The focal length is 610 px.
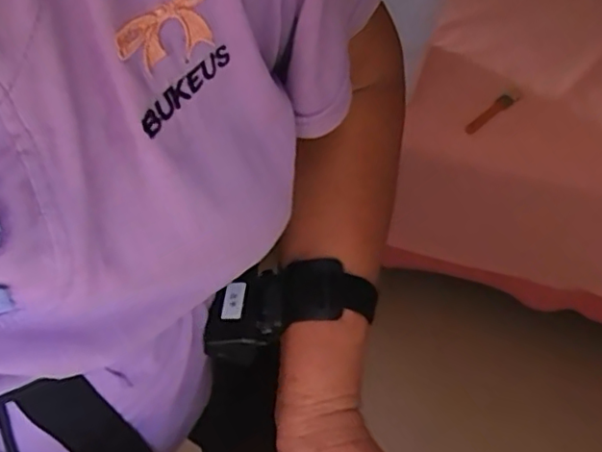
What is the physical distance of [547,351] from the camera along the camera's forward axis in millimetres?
1744

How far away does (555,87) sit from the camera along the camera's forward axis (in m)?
1.405

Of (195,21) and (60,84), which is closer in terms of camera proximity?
(60,84)

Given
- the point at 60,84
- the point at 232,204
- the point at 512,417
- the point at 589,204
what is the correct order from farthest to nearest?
the point at 512,417 → the point at 589,204 → the point at 232,204 → the point at 60,84

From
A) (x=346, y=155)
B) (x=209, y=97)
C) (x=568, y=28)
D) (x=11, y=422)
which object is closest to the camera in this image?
(x=209, y=97)

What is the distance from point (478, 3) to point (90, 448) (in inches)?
57.91

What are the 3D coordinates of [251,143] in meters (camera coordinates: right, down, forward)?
(-0.022, -0.037, 0.272)

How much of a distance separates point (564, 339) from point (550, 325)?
0.060 meters

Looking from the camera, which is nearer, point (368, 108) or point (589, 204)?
point (368, 108)

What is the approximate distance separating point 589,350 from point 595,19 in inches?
34.12

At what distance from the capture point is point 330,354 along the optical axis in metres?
0.340

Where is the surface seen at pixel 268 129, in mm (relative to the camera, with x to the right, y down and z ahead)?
(-15, -44, 280)

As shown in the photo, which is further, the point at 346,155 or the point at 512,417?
the point at 512,417

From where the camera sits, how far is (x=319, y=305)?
34.6cm

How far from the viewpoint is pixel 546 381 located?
170.4 centimetres

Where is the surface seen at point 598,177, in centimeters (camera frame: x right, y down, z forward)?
(57.7, -9.4, 118.4)

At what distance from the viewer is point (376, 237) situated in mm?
374

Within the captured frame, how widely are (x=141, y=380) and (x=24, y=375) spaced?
0.300ft

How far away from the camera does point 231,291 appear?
1.204 ft

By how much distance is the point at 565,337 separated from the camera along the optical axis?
174.1 centimetres

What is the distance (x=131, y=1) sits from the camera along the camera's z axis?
0.639 feet

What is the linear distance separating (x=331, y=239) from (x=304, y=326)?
5.3 centimetres

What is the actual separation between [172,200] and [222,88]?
0.049m
